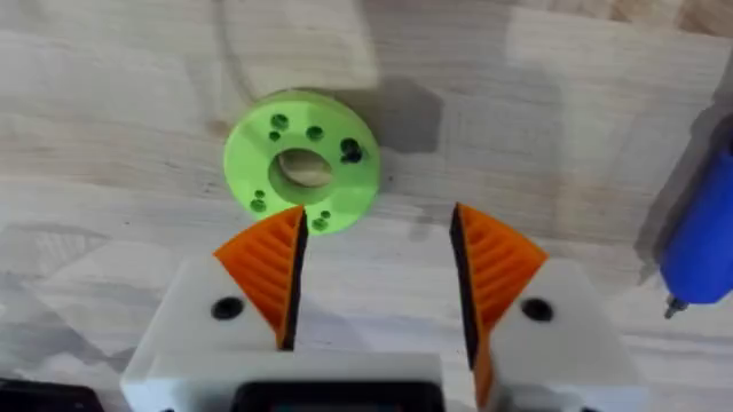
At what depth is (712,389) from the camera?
1.237 feet

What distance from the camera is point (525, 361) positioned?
0.334 feet

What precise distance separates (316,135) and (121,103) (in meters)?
0.11

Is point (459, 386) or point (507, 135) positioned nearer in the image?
point (507, 135)

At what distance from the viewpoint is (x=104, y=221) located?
0.933ft

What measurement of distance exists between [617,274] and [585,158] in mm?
106

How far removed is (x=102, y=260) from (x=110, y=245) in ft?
0.06

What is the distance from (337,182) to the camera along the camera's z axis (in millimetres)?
238

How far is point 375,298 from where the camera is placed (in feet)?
1.05

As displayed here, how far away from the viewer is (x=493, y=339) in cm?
10.9

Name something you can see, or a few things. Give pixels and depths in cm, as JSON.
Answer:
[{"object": "tiny dark screw", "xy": [352, 150], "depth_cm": 22.4}, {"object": "disc", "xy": [304, 155], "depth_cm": 24.9}]

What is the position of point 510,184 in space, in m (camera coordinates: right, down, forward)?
(0.086, -0.009, 0.260)

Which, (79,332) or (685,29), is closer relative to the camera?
(685,29)

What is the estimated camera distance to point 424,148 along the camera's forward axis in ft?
0.81

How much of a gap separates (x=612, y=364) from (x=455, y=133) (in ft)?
0.53

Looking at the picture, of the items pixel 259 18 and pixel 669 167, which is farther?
pixel 669 167

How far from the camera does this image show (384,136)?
243 mm

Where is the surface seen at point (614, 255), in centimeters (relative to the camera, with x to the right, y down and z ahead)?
(16.9, 3.9, 29.1)
